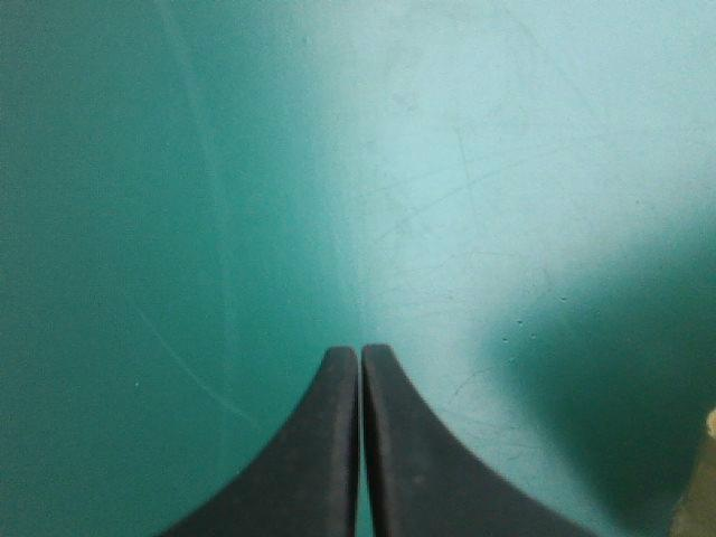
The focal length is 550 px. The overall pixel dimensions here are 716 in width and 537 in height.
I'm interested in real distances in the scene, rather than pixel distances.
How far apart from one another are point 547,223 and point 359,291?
122mm

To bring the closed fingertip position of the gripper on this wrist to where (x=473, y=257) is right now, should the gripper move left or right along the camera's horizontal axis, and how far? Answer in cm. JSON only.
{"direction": "right", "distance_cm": 7.2}

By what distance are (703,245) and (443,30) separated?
8.13 inches

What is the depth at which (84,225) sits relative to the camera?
13.45 inches

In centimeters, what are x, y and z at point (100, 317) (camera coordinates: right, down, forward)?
(-15.2, 4.6, 33.4)

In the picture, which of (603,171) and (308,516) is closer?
(308,516)

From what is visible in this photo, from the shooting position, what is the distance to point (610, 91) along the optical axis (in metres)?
0.35

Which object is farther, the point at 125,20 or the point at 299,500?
the point at 125,20

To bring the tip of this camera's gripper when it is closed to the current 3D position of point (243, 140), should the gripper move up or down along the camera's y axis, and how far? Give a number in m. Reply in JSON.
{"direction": "up", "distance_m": 0.095}

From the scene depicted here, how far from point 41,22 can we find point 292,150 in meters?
0.18

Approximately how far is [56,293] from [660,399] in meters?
0.36

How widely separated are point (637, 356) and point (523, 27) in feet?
0.70

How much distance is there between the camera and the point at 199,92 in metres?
0.35

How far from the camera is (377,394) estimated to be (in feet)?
0.31

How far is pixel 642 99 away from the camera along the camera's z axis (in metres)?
0.35

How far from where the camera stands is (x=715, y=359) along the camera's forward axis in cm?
32.7

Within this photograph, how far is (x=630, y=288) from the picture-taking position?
0.33 meters

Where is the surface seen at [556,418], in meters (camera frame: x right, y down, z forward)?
(0.118, 0.104, 0.324)

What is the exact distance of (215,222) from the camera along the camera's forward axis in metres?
0.34

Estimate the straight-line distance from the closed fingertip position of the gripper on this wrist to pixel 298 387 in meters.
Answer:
0.22

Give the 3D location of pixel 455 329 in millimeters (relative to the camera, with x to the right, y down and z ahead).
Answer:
(61, 53, 331)

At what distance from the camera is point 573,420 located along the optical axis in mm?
324

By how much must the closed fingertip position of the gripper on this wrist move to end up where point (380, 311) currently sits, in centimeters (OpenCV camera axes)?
(1.5, 1.1, 21.3)

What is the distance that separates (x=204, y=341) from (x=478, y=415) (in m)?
0.17
